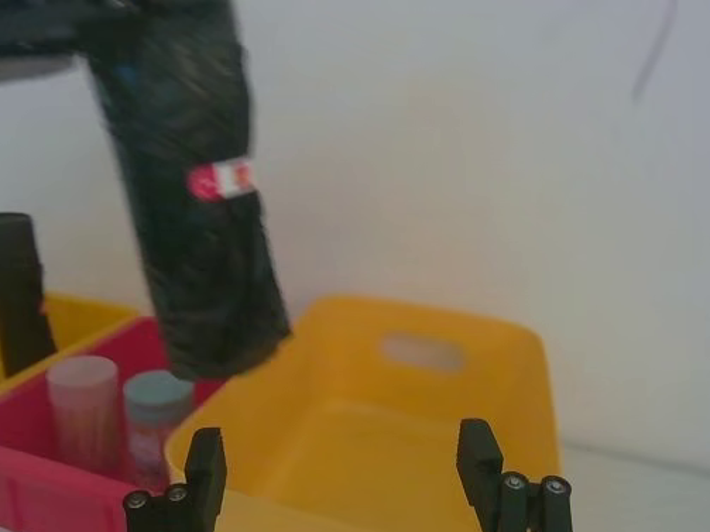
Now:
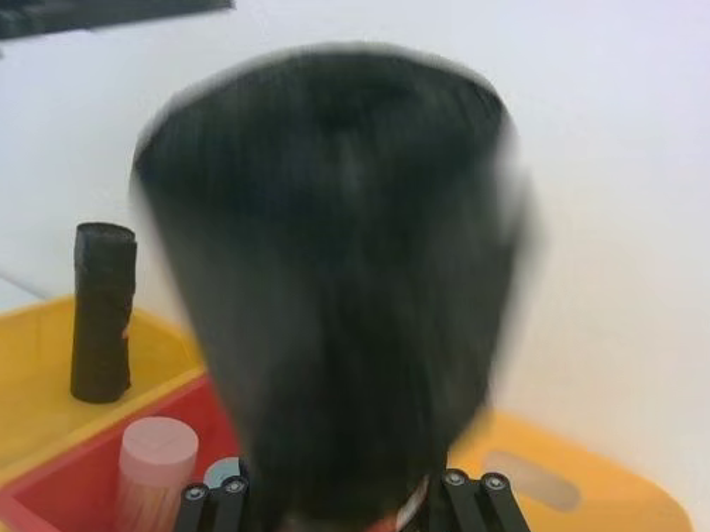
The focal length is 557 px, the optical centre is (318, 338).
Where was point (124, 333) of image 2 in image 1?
[42, 310]
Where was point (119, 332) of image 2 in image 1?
[36, 309]
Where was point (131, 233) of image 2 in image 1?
[26, 215]
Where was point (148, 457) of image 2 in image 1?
[73, 383]
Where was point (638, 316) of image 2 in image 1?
[469, 187]
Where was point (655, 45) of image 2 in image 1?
out of view
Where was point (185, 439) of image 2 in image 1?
[106, 367]
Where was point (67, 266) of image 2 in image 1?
out of view
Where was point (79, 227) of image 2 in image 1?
out of view
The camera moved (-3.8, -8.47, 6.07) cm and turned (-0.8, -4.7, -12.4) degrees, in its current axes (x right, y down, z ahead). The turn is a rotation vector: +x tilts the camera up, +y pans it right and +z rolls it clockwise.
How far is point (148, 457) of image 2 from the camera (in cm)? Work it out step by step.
Match in image 1: (73, 383)
Lens distortion: small
With the camera's turn undone = (73, 383) rotated by (0.8, 4.7, 12.4) degrees = (123, 327)
Disparity in y = 327 - 457 = -130 px
Pixels from centre = 327 - 338 = -11 px
Depth = (focal length * move down - pixels from centre * move ahead) / disparity = (557 * (-8.47) - (-11) * 6.07) / (-130) = (-4717.79 - (-66.77)) / (-130) = -4651.02 / (-130) = 35.8 cm
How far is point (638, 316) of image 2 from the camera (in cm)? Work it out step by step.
Match in image 1: (469, 187)
Lens distortion: small
With the camera's turn undone = (469, 187) rotated by (0.8, 4.7, 12.4) degrees = (551, 216)
Disparity in y = 216 - 316 = -100 px
Pixels from centre = 216 - 338 = -122 px
Depth = (focal length * move down - pixels from centre * move ahead) / disparity = (557 * (-8.47) - (-122) * 6.07) / (-100) = (-4717.79 - (-740.54)) / (-100) = -3977.25 / (-100) = 39.8 cm
